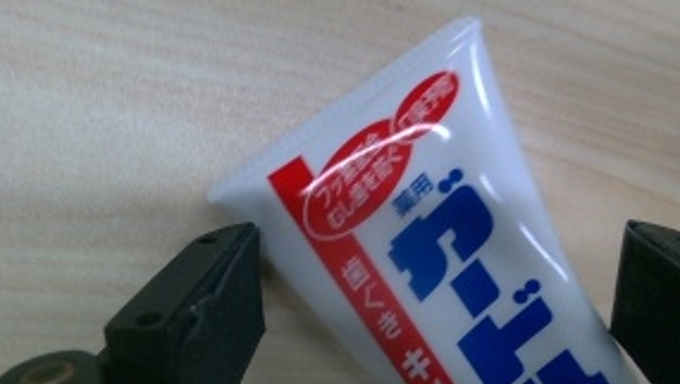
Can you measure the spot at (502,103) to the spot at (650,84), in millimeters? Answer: 60 mm
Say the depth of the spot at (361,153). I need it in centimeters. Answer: 9.4 cm
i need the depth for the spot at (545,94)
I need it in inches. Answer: 4.9 in
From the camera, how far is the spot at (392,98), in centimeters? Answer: 9.6 cm
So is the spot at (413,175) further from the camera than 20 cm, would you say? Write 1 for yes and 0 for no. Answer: 0
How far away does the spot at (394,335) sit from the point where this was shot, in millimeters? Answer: 90 mm
